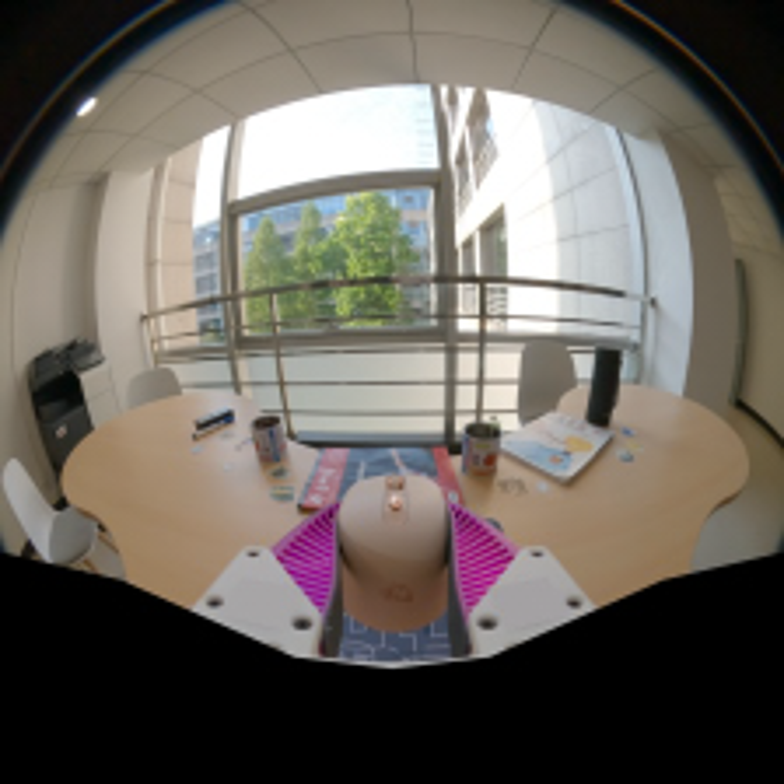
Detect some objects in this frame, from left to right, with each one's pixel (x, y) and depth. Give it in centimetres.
1. white chair: [155, 383], 131.5 cm
2. metal mug: [267, 432], 59.7 cm
3. metal mug: [481, 442], 53.1 cm
4. white chair: [547, 372], 141.3 cm
5. open book: [558, 446], 61.1 cm
6. black cylindrical bottle: [603, 393], 67.0 cm

